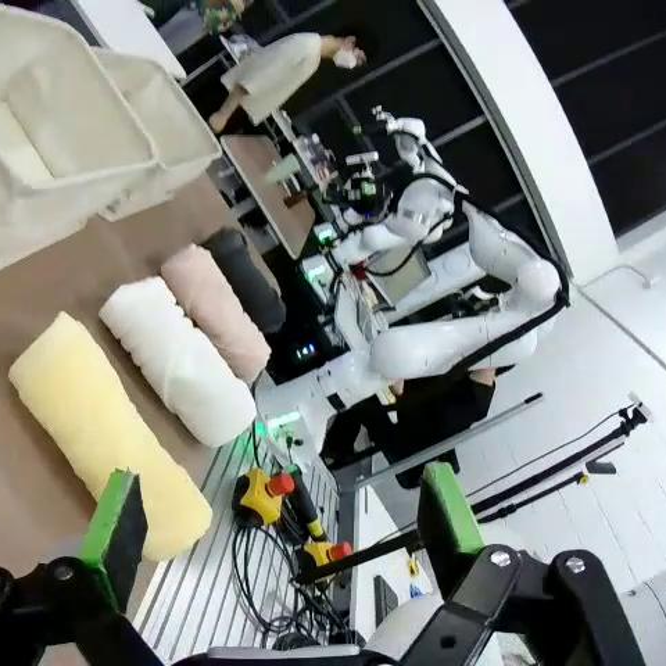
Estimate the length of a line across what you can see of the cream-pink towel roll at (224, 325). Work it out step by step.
Physical size ≈ 21.1 cm
Opposite edges: (178, 253), (256, 375)
Apparent size = √((256 − 178)² + (375 − 253)²) = 145 px
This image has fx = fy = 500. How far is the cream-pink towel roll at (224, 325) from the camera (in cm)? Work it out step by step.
Distance = focal length × physical size / apparent size = 500 × 21.1 / 145 = 72.8 cm
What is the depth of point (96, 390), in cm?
38.6
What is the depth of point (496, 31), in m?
3.540
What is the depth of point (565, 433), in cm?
307.9
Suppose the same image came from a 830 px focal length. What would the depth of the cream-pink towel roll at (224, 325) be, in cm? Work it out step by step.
Distance = focal length × physical size / apparent size = 830 × 21.1 / 145 = 120.8 cm
